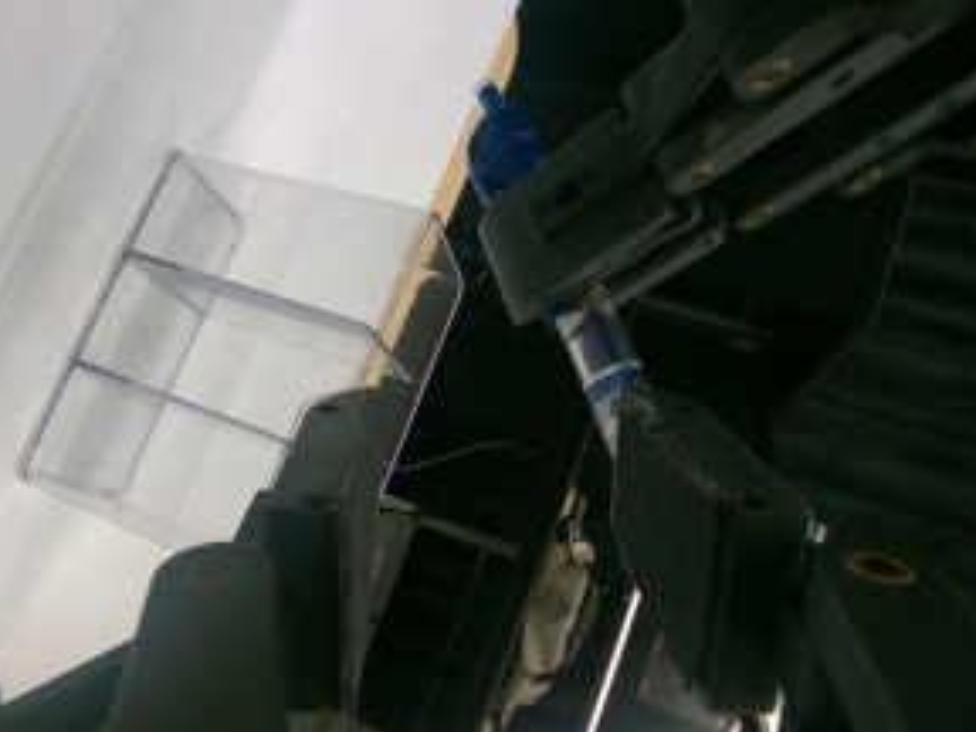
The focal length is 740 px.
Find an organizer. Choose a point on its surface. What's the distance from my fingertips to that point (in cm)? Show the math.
Where the fingertips would meet: pixel (490, 448), depth ≈ 11.2 cm
Organizer: pixel (272, 276), depth ≈ 23.6 cm
Ahead = object depth - fingertip depth = 23.6 - 11.2 = 12.4 cm
Right of the fingertips ≈ -6.0 cm
Down from the fingertips ≈ -4.8 cm
Total distance = √(ahead² + right² + down²) = √(12.4² + (-6.0)² + (-4.8)²) = 14.6 cm
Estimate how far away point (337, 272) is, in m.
0.231
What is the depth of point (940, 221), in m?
2.352
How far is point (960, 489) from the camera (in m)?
2.359
